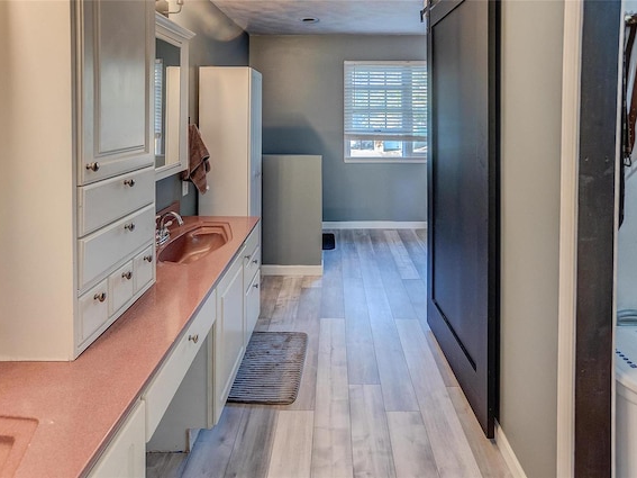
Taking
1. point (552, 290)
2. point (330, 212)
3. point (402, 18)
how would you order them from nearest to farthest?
point (552, 290) < point (402, 18) < point (330, 212)

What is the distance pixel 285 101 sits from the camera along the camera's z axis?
7539mm

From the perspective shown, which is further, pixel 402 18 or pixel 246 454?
pixel 402 18

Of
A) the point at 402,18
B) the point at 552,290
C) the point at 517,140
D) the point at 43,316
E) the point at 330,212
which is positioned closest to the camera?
the point at 43,316

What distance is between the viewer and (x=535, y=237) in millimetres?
2034

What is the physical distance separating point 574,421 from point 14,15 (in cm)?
175

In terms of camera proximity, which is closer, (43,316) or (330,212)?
(43,316)

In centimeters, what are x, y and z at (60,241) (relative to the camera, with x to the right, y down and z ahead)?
(-61, 1, 147)

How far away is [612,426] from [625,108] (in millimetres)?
883

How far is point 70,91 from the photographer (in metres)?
1.43

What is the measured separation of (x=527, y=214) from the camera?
211 cm

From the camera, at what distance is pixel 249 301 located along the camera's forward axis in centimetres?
330

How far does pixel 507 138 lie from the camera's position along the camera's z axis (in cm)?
232

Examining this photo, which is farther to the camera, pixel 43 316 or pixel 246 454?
pixel 246 454

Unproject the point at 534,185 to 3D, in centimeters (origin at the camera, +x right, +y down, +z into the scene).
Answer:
(71, -18, 204)

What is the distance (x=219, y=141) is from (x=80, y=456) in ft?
11.6

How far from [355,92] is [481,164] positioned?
5.30 m

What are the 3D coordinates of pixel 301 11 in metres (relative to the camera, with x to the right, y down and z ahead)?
(-0.16, -2.12, 5.81)

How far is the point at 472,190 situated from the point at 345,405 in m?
1.13

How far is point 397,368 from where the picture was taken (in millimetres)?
3329

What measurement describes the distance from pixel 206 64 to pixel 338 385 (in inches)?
107

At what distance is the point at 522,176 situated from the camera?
2157 mm

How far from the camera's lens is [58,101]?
143cm
